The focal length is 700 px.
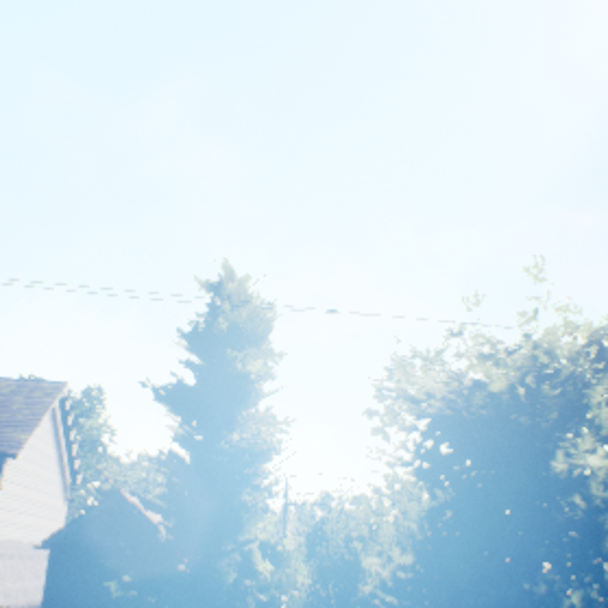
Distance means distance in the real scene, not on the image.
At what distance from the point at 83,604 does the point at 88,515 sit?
136 inches

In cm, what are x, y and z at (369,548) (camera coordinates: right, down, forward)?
(69, 267, 725)

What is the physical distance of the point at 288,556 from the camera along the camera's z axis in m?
21.5

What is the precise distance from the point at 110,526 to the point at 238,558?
8.19 m

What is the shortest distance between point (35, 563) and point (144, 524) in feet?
30.0

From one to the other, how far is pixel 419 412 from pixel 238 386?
1629 centimetres

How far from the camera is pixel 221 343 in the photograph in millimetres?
23195

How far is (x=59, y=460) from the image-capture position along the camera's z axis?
35240 millimetres

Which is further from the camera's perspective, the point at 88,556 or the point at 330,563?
the point at 88,556

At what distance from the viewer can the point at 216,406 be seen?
22360mm

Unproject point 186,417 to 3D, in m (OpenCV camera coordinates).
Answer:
(-4.05, 4.04, 23.30)

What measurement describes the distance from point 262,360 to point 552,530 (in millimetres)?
16616

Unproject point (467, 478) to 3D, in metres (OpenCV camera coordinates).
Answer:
(1.55, 1.72, 6.57)

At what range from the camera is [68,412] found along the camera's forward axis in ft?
114

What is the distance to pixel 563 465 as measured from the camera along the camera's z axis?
6.87 metres

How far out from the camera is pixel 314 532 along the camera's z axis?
31151 mm

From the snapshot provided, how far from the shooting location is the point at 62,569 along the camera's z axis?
26.4 meters

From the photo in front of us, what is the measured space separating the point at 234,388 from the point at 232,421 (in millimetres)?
1437

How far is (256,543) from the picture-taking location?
67.1 feet
